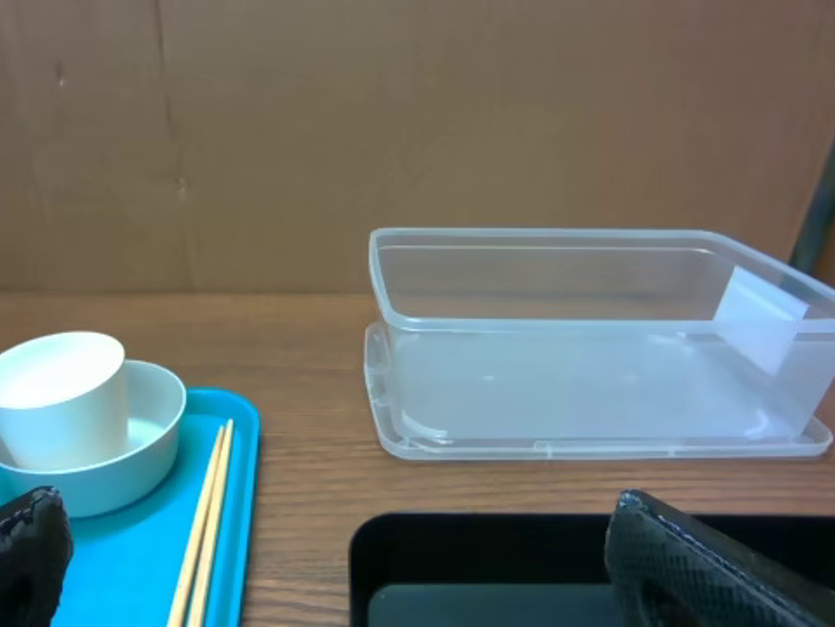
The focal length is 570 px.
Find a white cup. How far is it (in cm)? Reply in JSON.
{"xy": [53, 392], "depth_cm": 30.6}
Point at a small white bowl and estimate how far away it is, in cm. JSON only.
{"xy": [103, 486], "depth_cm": 32.2}
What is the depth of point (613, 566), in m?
0.094
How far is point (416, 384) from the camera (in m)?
0.371
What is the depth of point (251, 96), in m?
0.550
